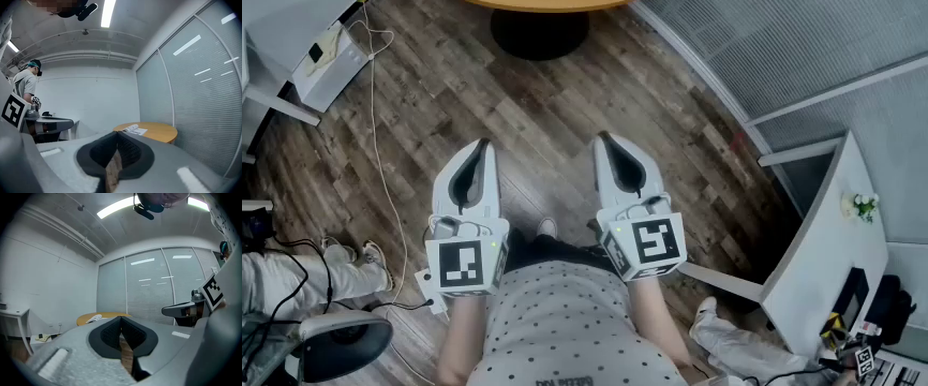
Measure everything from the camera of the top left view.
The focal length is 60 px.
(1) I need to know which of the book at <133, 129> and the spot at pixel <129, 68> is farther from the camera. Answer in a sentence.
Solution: It would be the spot at pixel <129, 68>.
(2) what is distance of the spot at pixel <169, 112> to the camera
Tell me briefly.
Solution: Estimated at 1.03 meters.
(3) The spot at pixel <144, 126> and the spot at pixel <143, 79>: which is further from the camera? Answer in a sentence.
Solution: The spot at pixel <143, 79> is farther.
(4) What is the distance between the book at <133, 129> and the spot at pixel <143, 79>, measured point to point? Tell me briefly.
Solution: approx 1.51 meters
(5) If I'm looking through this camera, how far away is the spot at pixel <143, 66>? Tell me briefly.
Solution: 1.85 meters or so.
